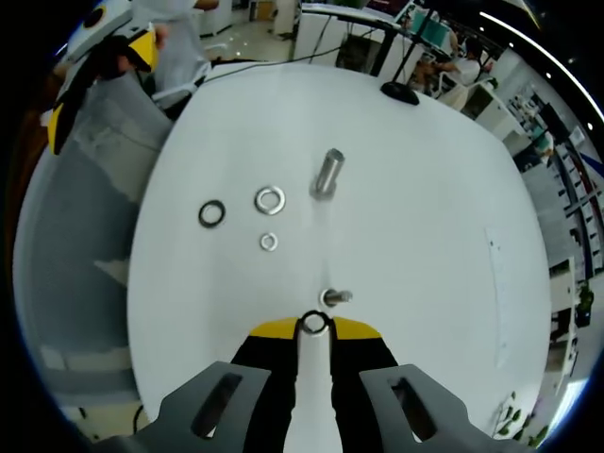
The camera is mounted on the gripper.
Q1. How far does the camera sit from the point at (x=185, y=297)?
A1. approximately 17.1 centimeters

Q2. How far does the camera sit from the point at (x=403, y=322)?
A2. approximately 19.7 centimeters

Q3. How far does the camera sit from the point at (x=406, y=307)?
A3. approximately 20.3 centimeters

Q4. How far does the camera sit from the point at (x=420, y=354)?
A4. approximately 18.4 centimeters

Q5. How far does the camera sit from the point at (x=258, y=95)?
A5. approximately 29.6 centimeters

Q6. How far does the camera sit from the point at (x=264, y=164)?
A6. approximately 24.1 centimeters

